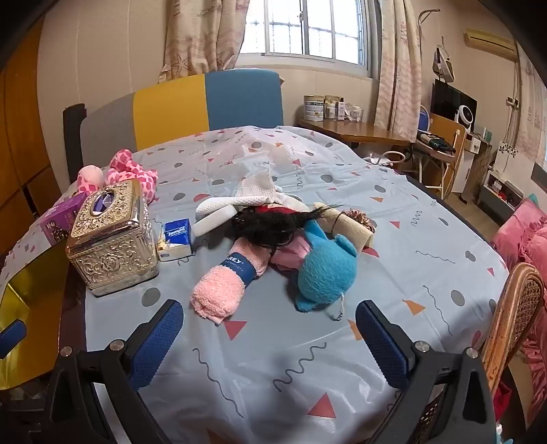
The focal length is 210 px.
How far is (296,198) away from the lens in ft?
1.20

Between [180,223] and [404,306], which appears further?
[180,223]

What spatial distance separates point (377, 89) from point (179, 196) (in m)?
1.68

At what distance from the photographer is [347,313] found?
0.22 metres

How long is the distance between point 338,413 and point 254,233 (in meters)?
0.22

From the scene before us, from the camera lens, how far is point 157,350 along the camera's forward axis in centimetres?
7.5

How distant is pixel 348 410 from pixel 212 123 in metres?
1.07

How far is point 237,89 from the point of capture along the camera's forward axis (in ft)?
2.71

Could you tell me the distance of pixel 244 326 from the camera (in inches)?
8.46

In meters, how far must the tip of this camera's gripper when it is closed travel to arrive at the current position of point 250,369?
0.10

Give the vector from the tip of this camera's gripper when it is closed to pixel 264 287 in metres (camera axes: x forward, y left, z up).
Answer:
(0.130, 0.007, -0.025)

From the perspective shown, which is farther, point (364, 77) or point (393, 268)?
point (364, 77)

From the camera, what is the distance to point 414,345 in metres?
0.06

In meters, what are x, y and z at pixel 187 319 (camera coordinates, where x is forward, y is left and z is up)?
(0.218, 0.093, -0.093)

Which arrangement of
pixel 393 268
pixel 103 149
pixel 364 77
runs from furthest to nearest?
pixel 364 77, pixel 103 149, pixel 393 268

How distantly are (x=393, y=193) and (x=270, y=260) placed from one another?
374 mm

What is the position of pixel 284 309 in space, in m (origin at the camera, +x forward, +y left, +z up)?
(0.232, -0.019, -0.082)

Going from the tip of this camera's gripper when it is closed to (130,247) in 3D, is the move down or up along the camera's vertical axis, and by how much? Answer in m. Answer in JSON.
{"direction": "up", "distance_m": 0.025}

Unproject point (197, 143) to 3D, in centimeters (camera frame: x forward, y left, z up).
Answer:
(73.6, 28.1, 37.3)

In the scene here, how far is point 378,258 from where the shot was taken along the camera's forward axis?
11.35 inches

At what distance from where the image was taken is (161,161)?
2.119 ft

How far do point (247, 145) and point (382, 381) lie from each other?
645 millimetres

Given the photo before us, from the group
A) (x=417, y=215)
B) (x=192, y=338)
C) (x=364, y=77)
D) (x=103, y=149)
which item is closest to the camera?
(x=192, y=338)

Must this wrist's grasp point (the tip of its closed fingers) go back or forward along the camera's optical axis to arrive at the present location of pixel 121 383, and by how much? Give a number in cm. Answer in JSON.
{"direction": "back", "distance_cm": 8.7}

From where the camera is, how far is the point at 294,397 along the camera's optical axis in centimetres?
15.0

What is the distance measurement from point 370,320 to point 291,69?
1458 millimetres
